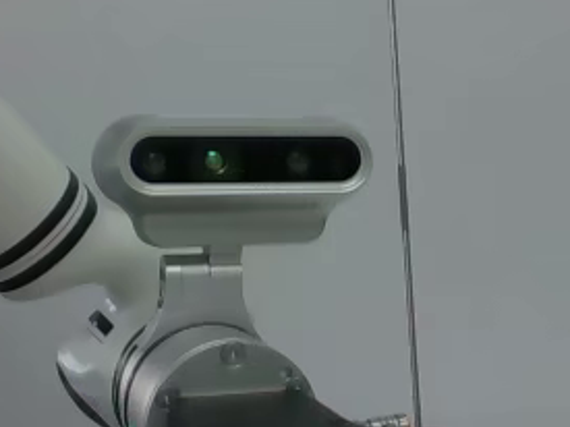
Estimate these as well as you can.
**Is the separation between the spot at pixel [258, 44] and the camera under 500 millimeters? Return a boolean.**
False

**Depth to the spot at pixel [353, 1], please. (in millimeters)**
Approximately 833 millimeters.

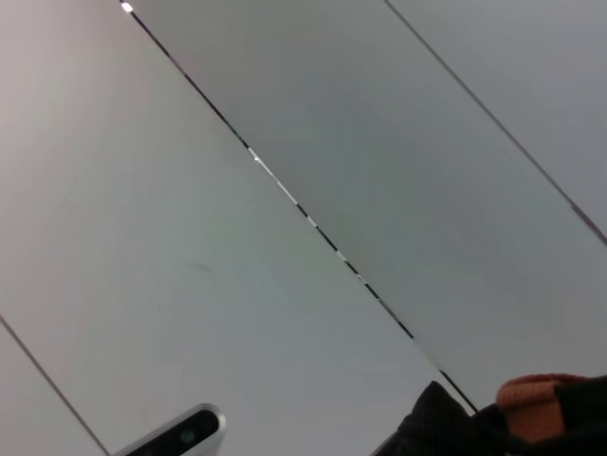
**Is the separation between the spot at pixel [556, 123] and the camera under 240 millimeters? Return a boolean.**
False

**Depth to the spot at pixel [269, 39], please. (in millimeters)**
Approximately 654 millimeters.

